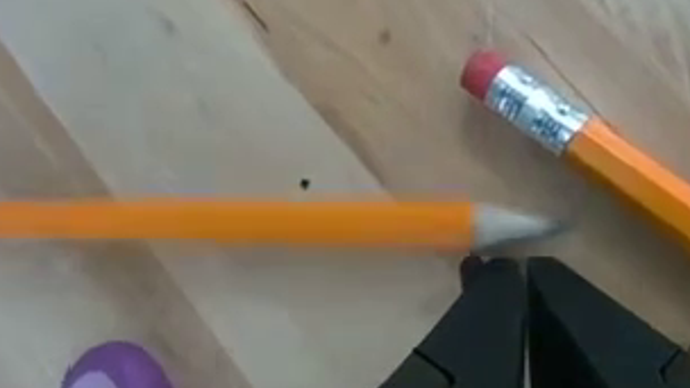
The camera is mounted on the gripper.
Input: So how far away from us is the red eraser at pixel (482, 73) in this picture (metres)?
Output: 0.107 meters
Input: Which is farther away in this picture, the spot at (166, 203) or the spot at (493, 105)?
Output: the spot at (166, 203)
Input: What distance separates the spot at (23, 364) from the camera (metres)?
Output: 0.168 meters
